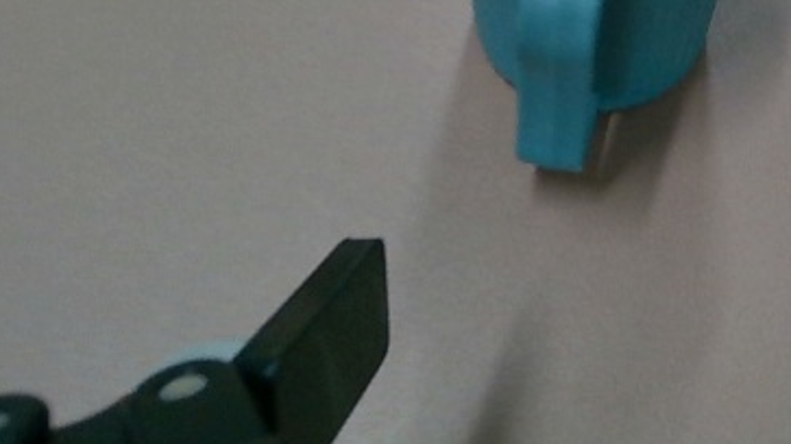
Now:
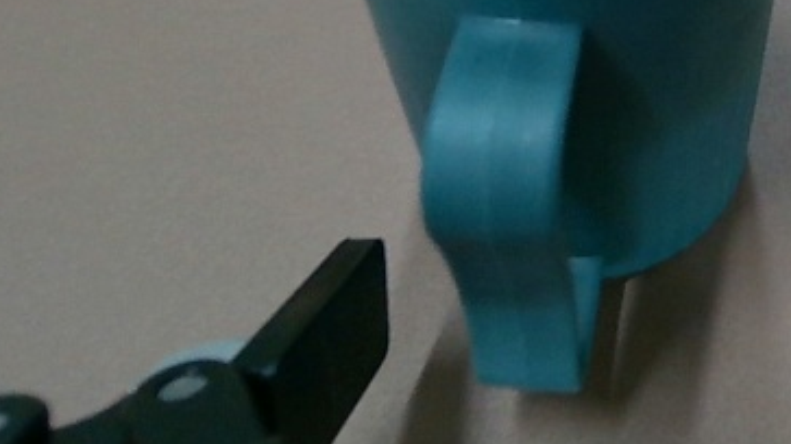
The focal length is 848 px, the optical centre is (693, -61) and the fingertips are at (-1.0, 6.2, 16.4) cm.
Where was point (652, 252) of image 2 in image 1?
[632, 96]
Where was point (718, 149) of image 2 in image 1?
[686, 34]
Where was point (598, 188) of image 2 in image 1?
[607, 50]
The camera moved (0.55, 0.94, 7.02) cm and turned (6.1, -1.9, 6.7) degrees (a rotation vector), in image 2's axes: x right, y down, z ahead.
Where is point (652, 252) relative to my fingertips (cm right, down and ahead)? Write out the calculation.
Same point in image 1: (632, 96)
Lens distortion: small
With the camera's turn undone = (632, 96) rotated by (-6.1, 1.9, -6.7) degrees = (683, 196)
Shift in y = 196 - 252 = -56 px
Pixels from centre = 196 - (-61) = 257 px
Depth = (focal length × move down - pixels from centre × move ahead) / shift = (848 × 0.94 - 257 × 7.02) / (-56) = (797.12 - 1804.14) / (-56) = -1007.02 / (-56) = 18.0 cm
Right of the camera = (x - centre x) × depth / focal length = (652 - 693) × 18.0 / 848 = -0.9 cm
Down from the camera = (y - centre y) × depth / focal length = (252 - (-61)) × 18.0 / 848 = 6.6 cm
From the fingertips = (right, down, depth) - fingertips = (-0.9, 6.6, 18.0) - (-1.0, 6.2, 16.4) = (0.1, 0.4, 1.6) cm
If I closed now, would that point be between the fingertips? maybe
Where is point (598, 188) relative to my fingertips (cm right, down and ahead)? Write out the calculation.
Same point in image 1: (607, 50)
Lens distortion: small
With the camera's turn undone = (607, 50) rotated by (-6.1, 1.9, -6.7) degrees = (653, 151)
Shift in x = 653 - 598 = 55 px
Pixels from centre = 653 - 693 = -40 px
Depth = (focal length × move right - pixels from centre × move ahead) / shift = (848 × 0.55 - (-40) × 7.02) / 55 = (466.4 - (-280.8)) / 55 = 747.2 / 55 = 13.6 cm
Right of the camera = (x - centre x) × depth / focal length = (598 - 693) × 13.6 / 848 = -1.5 cm
Down from the camera = (y - centre y) × depth / focal length = (188 - (-61)) × 13.6 / 848 = 4.0 cm
From the fingertips = (right, down, depth) - fingertips = (-1.5, 4.0, 13.6) - (-1.0, 6.2, 16.4) = (-0.5, -2.2, -2.8) cm
If I closed now, would that point be between the fingertips? no
